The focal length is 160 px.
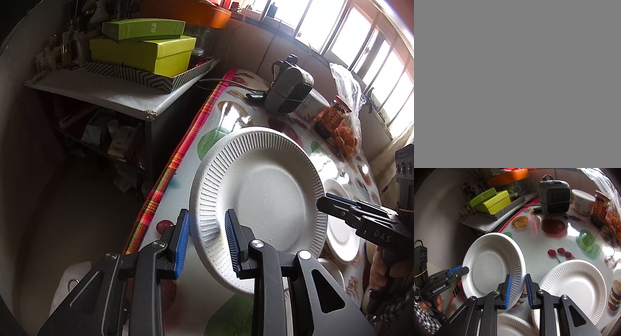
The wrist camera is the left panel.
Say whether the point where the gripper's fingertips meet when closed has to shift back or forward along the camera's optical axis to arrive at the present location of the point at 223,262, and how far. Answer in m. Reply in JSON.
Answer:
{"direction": "back", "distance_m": 0.022}

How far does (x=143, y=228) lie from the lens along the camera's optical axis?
15.0 cm

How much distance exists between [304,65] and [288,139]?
0.566 m

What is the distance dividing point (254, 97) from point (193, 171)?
25.4 centimetres

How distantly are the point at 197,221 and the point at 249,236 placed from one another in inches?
1.60

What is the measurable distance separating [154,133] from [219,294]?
330 millimetres

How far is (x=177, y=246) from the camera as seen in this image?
0.251 ft

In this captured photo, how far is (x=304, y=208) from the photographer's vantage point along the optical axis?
0.532 feet

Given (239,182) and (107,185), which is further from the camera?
(107,185)

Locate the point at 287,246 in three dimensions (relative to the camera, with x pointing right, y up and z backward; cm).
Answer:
(8.6, -7.7, -13.9)

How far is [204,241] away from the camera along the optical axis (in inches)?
4.28

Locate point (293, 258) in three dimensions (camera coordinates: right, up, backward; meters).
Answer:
(0.047, -0.046, -0.067)

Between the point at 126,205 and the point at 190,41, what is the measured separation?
0.757 metres

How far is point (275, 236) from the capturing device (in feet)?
0.459

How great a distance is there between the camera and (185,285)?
12.9 cm

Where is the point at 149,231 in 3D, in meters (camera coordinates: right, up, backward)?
(-0.059, -0.060, -0.150)

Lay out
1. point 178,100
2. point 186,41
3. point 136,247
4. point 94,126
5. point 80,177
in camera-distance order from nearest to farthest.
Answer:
point 136,247 → point 186,41 → point 178,100 → point 94,126 → point 80,177

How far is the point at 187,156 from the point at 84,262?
796mm

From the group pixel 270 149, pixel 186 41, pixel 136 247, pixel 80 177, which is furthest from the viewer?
pixel 80 177

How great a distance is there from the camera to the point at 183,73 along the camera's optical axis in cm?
28.5

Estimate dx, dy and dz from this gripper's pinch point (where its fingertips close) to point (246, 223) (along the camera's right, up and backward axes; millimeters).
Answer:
(37, -10, -7)

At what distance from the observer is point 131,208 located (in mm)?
736

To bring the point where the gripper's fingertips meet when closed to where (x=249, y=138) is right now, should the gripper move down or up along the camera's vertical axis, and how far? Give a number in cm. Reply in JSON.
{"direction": "up", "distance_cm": 7.0}

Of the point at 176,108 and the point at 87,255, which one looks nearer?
the point at 176,108

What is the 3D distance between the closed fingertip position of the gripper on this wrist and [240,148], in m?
0.069

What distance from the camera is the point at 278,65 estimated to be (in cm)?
28.4
